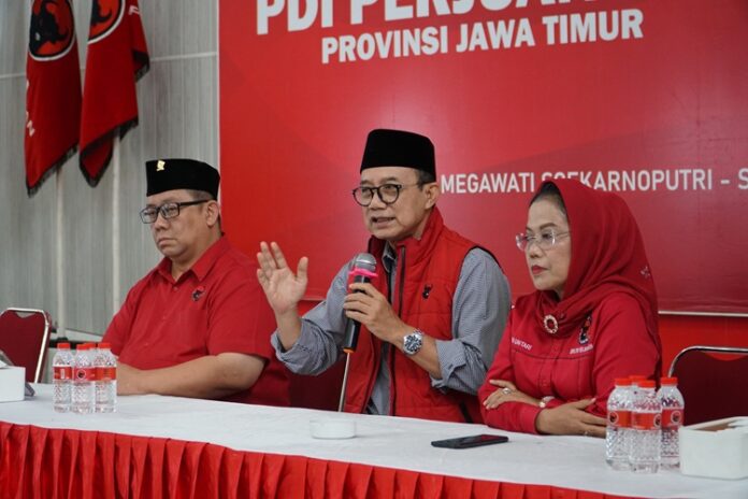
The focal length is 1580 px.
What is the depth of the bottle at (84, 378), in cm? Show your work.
Endpoints: (83, 343), (83, 413)
Actual span ~ 16.9 cm
Span in pixels = 413 - 343 = 70 px
Distance = focal length * actual span / span in pixels = 1580 * 16.9 / 70 = 381.5 cm
